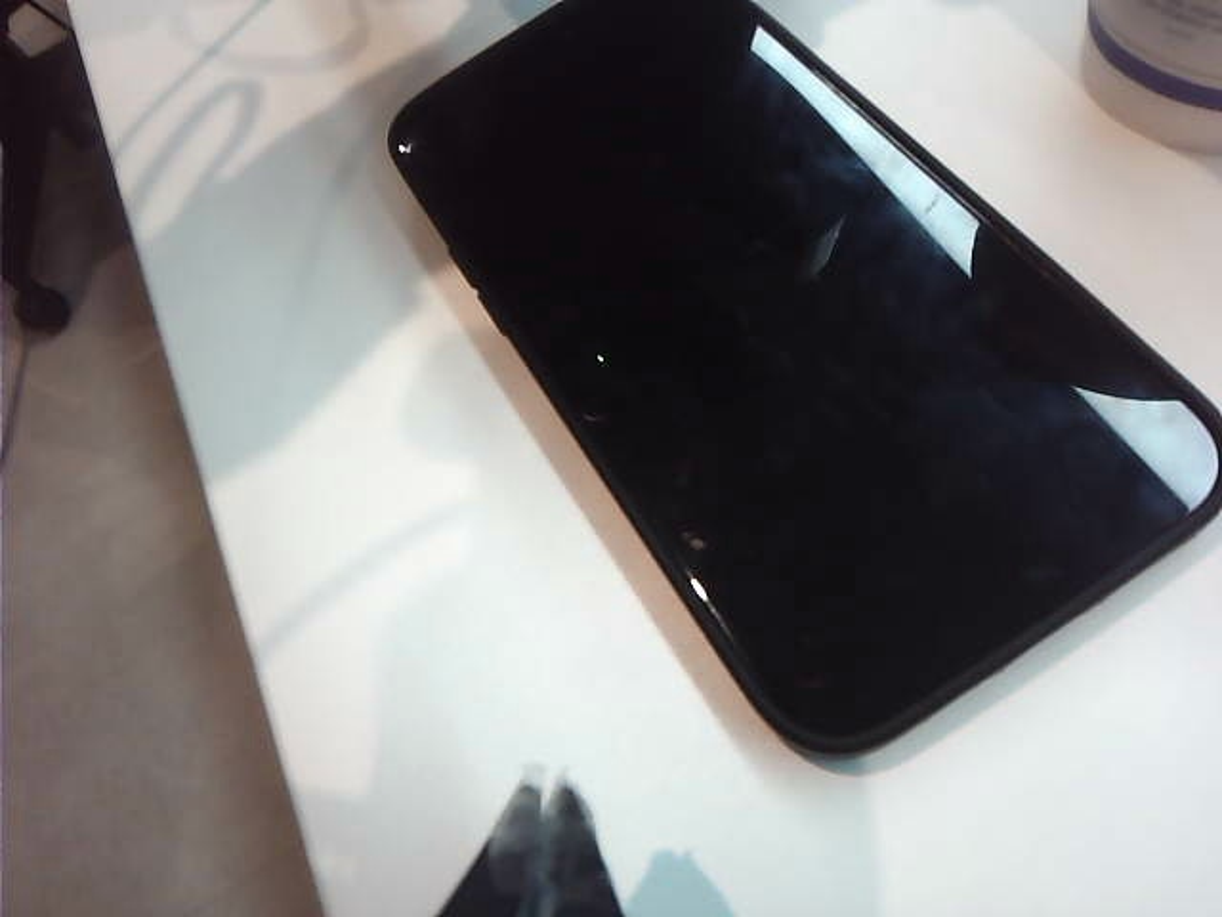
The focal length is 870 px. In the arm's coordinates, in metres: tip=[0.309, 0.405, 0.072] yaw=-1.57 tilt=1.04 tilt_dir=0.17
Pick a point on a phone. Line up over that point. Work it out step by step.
Phone: at (884, 444)
Where the gripper would land: (639, 824)
Error right in the image ~ 0.042 m
Error up in the image ~ 0.056 m
Image right, in the arm's axes = (cos(yaw), sin(yaw)) = (cos(-1.57), sin(-1.57)) = (0.001, -1.000)
Image up, in the arm's axes = (-sin(yaw), cos(yaw)) = (1.000, 0.001)
Move = error right * image right + error up * image up = 0.042 * (0.001, -1.000) + 0.056 * (1.000, 0.001) = (0.056, -0.042) m
New position = tip + move = (0.309, 0.405) + (0.056, -0.042) = (0.365, 0.363) m
Length of the move = sqrt(0.056**2 + (-0.042)**2) = 0.070 m
Lined up to begin with (within 0.02 m)? 0.070 >= 0.02, so no
